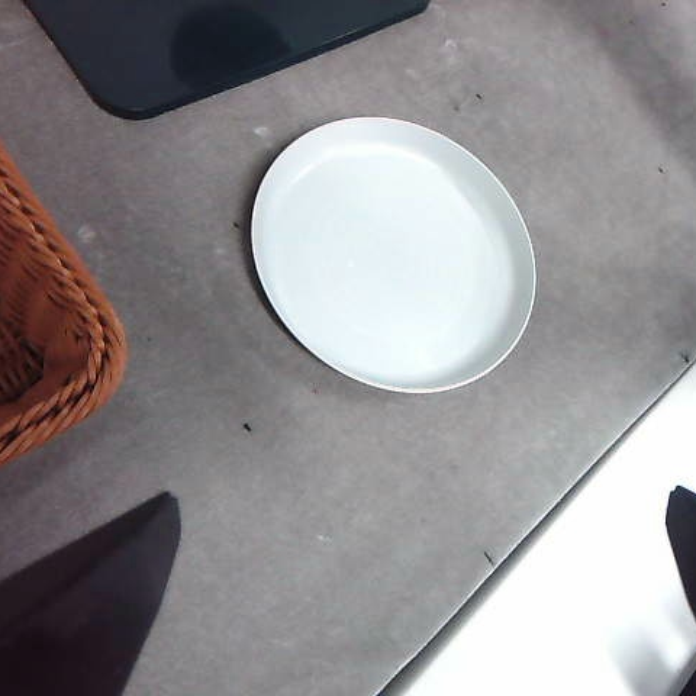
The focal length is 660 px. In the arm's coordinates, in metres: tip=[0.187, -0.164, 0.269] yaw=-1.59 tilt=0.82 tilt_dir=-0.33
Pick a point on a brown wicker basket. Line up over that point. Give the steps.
Brown wicker basket: pixel (39, 354)
Going straight down, the gripper lands at: (277, 593)
Offset right in the picture ≈ -0.127 m
Offset up in the picture ≈ 0.107 m
Picture right, in the arm's axes = (cos(yaw), sin(yaw)) = (cos(-1.59), sin(-1.59)) = (-0.019, -1.000)
Picture up, in the arm's axes = (-sin(yaw), cos(yaw)) = (1.000, -0.019)
Move = offset right * picture right + offset up * picture up = -0.127 * (-0.019, -1.000) + 0.107 * (1.000, -0.019) = (0.109, 0.125) m
Target = tip + move = (0.187, -0.164) + (0.109, 0.125) = (0.296, -0.039) m
Distance to move = sqrt(0.109^2 + 0.125^2) = 0.166 m
Lined up to begin with (within 0.02 m)? 0.166 >= 0.02, so no
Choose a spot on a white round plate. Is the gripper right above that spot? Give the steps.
White round plate: pixel (393, 254)
Going straight down, the gripper lands at: (277, 593)
Offset right in the picture ≈ 0.054 m
Offset up in the picture ≈ 0.206 m
Picture right, in the arm's axes = (cos(yaw), sin(yaw)) = (cos(-1.59), sin(-1.59)) = (-0.019, -1.000)
Picture up, in the arm's axes = (-sin(yaw), cos(yaw)) = (1.000, -0.019)
Move = offset right * picture right + offset up * picture up = 0.054 * (-0.019, -1.000) + 0.206 * (1.000, -0.019) = (0.205, -0.058) m
Target = tip + move = (0.187, -0.164) + (0.205, -0.058) = (0.392, -0.222) m
Distance to move = sqrt(0.205^2 + (-0.058)^2) = 0.213 m
Lined up (within 0.02 m)? 0.213 >= 0.02, so no
